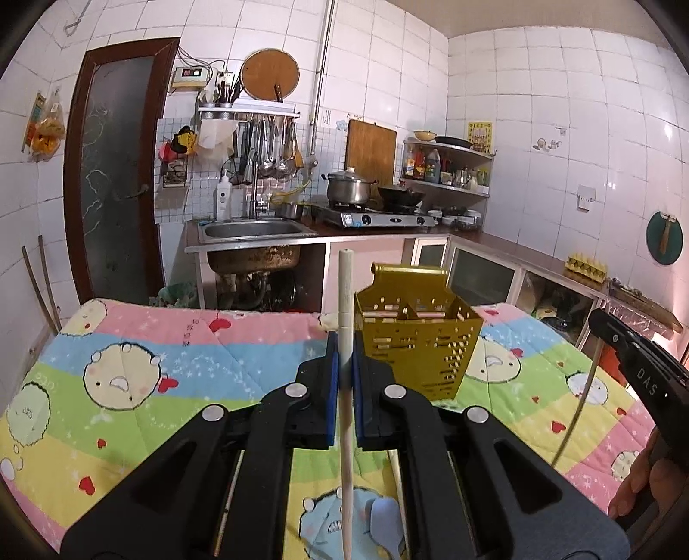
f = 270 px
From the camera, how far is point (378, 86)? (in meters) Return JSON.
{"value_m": 1.6}
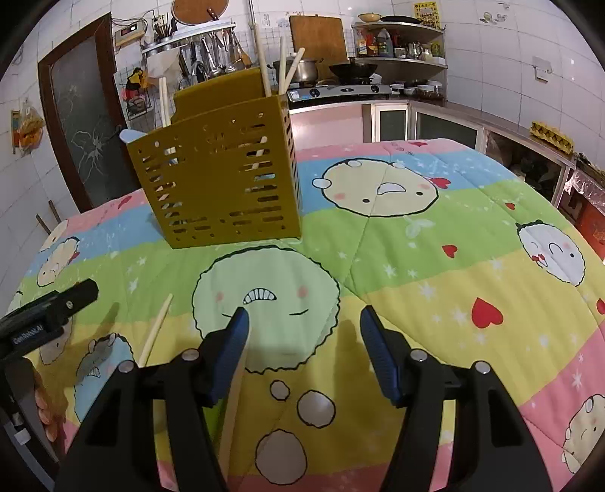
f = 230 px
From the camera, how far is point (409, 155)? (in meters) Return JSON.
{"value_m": 0.3}
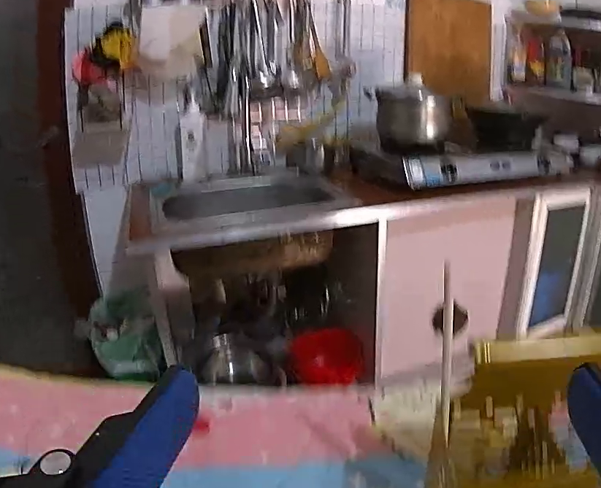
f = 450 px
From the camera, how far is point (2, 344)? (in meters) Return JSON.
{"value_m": 1.4}
